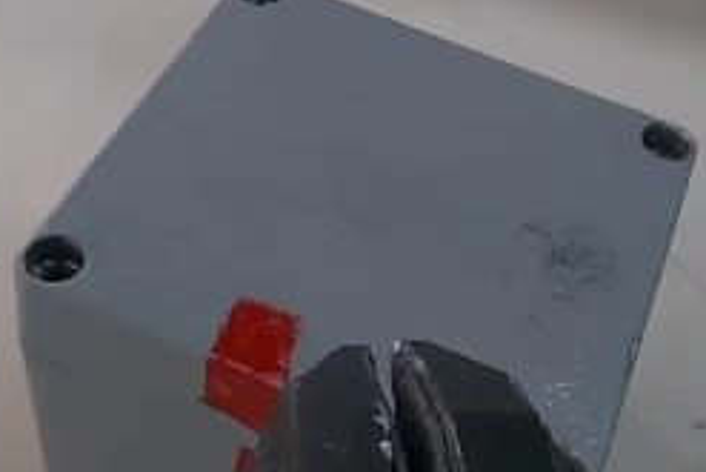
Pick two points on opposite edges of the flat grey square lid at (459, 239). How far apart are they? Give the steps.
Actual size ~ 7.5 cm
Opposite edges: (116, 135), (650, 297)
Size in the image = sqrt((650 - 116)**2 + (297 - 135)**2) = 558 px
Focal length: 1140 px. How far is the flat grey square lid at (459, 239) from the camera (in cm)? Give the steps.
Distance = focal length * actual size / size in the image = 1140 * 7.5 / 558 = 15.3 cm
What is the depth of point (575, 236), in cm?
15.5
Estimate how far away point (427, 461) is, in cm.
7.6
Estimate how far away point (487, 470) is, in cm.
7.2
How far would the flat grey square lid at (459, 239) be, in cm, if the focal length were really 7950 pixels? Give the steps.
Distance = focal length * actual size / size in the image = 7950 * 7.5 / 558 = 106.9 cm
